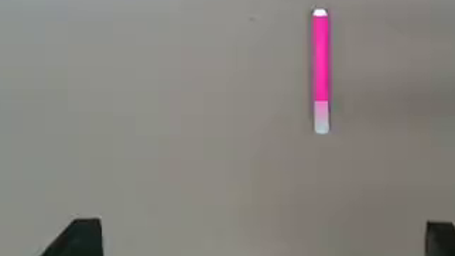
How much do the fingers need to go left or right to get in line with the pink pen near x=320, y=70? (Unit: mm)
26 mm to the right, roughly.
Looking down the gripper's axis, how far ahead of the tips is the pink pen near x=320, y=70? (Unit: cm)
Something like 42.8 cm.
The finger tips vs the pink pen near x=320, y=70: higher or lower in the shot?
In the shot, the finger tips appear lower than the pink pen near x=320, y=70.
